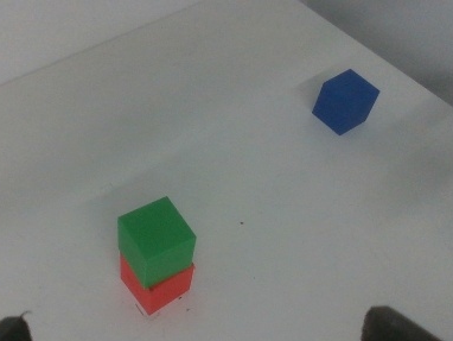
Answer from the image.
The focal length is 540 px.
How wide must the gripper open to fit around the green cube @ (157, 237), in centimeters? Close to 6.7 cm.
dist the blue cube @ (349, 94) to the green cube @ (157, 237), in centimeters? Roughly 33.1 cm in a straight line.
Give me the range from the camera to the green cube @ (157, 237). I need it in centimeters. 45.8 cm.
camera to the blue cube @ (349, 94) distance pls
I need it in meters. That's 0.643 m.
